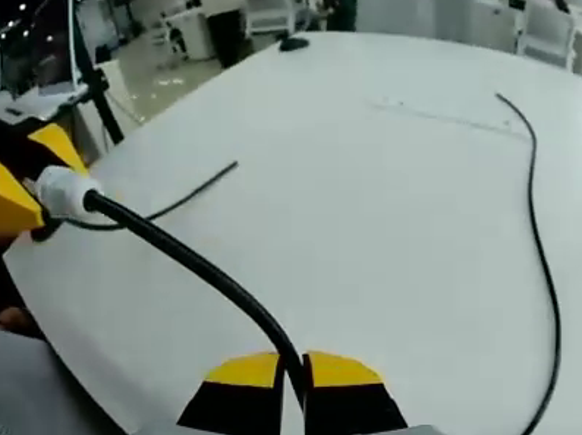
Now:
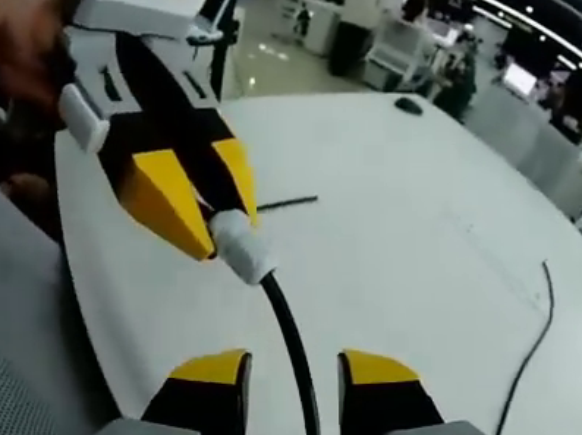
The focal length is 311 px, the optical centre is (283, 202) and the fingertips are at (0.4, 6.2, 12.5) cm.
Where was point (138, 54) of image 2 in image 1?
out of view
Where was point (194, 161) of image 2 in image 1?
[10, 155]
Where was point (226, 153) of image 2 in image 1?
[42, 137]
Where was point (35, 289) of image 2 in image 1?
[37, 387]
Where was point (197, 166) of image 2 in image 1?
[13, 156]
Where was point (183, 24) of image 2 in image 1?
out of view
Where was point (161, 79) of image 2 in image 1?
out of view
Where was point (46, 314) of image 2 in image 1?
[54, 402]
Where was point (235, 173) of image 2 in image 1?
[53, 146]
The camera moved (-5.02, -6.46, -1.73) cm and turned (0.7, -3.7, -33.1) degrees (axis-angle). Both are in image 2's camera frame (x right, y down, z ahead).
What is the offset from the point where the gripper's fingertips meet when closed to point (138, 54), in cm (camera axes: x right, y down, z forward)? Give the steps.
In image 1: out of view, so can't triangulate
Depth by eye ≈ 14.0 cm
Right of the camera ≈ -7.8 cm
Down from the camera ≈ -7.9 cm
From the fingertips = (right, down, depth) − fingertips = (-7.8, -7.9, 14.0) − (0.4, 6.2, 12.5) = (-8.2, -14.1, 1.5) cm
Is that point where the fingertips would close? no
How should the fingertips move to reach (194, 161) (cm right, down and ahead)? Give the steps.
In image 1: (10, 155)
Lens distortion: too large to triangulate
Depth by eye ≈ 13.8 cm
Right of the camera ≈ -4.1 cm
Down from the camera ≈ -1.9 cm
From the fingertips = (right, down, depth) − fingertips = (-4.1, -1.9, 13.8) − (0.4, 6.2, 12.5) = (-4.5, -8.1, 1.3) cm
Is that point where the fingertips would close? no
